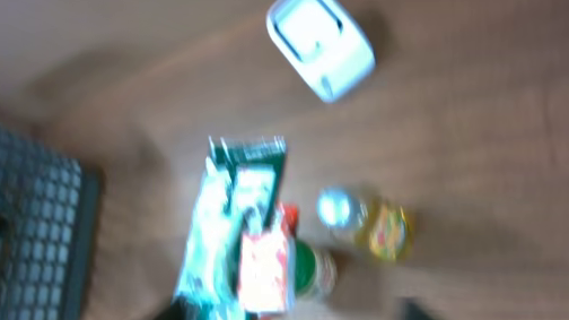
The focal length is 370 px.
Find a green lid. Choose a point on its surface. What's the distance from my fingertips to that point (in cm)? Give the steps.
Where the fingertips would meet: pixel (292, 315), depth ≈ 9.5 cm
Green lid: pixel (305, 265), depth ≈ 37.4 cm
Ahead = object depth − fingertip depth = 37.4 − 9.5 = 27.9 cm
Right of the fingertips ≈ 1.3 cm
Down from the fingertips ≈ 5.2 cm
Straight-line distance = √(ahead² + right² + down²) = √(27.9² + 1.3² + 5.2²) = 28.4 cm
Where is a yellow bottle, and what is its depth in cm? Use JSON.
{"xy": [368, 222], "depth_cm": 30.7}
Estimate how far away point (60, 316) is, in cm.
63.0
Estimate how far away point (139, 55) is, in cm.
75.8
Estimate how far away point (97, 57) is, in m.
0.758
